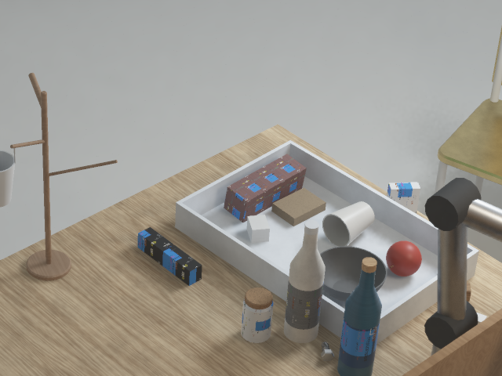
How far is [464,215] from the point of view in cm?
284.9

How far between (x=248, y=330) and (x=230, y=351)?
0.060 metres

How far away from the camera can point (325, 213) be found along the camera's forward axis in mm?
3617

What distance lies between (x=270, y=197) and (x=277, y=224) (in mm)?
73

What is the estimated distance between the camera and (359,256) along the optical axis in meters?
3.417

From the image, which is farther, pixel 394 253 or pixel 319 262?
pixel 394 253

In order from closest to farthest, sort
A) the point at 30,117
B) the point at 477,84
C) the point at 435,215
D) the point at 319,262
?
the point at 435,215
the point at 319,262
the point at 30,117
the point at 477,84

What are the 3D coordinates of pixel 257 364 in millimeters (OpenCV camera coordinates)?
(14, 381, 3171)

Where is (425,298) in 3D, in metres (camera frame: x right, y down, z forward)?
(0.393, 0.248, 3.320)

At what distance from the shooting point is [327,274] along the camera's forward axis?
11.159ft

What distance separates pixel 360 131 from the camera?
5525 millimetres

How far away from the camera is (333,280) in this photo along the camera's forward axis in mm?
3403

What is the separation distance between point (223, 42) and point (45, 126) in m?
2.892

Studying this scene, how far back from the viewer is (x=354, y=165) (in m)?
5.341

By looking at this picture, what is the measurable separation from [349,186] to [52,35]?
262.0cm

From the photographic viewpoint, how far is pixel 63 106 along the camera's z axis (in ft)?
18.193

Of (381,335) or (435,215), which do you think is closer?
(435,215)
